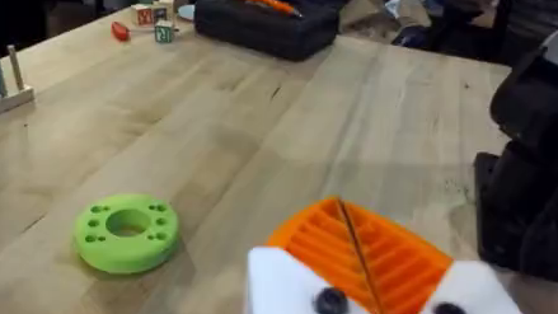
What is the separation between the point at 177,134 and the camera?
0.563m

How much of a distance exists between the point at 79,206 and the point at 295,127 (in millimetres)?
295

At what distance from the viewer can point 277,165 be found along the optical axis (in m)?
0.528

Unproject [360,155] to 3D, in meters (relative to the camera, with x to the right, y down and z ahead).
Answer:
(0.096, -0.001, 0.570)

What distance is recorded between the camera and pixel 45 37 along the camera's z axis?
2465 millimetres

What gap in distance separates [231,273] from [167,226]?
0.226 feet

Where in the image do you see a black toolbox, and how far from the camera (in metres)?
[265,20], 0.811 metres

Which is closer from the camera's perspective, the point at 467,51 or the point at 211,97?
the point at 211,97

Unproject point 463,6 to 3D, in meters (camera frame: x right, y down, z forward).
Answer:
(0.626, -0.511, 1.709)

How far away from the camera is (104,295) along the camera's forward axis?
340mm

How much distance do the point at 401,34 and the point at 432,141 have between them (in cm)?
89.1

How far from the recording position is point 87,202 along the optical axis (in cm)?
43.0

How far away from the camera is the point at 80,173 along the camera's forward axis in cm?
46.9

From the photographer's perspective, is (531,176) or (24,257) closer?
(24,257)

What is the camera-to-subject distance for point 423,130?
0.651m

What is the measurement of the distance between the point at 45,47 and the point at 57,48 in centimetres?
2.2

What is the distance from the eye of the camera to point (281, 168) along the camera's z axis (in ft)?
1.727

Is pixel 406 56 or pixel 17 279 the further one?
pixel 406 56
